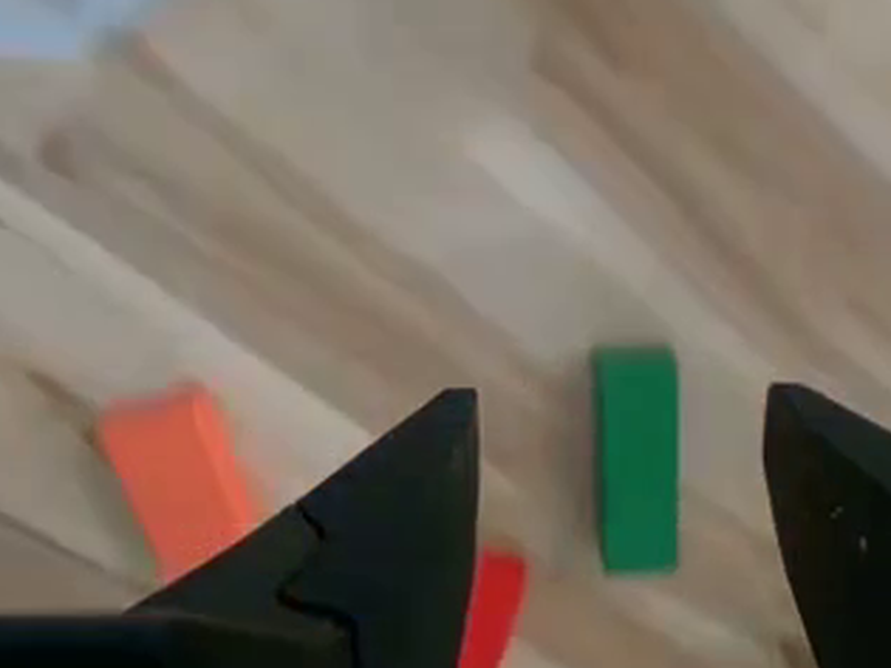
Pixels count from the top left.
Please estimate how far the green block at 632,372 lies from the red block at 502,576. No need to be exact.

8 centimetres

